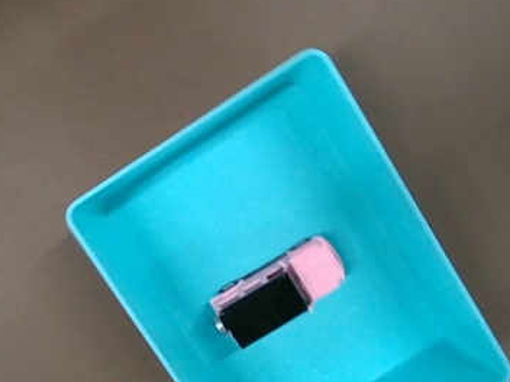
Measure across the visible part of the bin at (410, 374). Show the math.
Physical size ≈ 24.3 cm
Opposite edges: (167, 371), (420, 210)
Size in pixels = √((420 − 167)² + (371 − 210)²) = 300 px
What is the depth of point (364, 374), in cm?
56.6
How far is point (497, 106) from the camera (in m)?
0.527
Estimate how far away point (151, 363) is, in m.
0.568
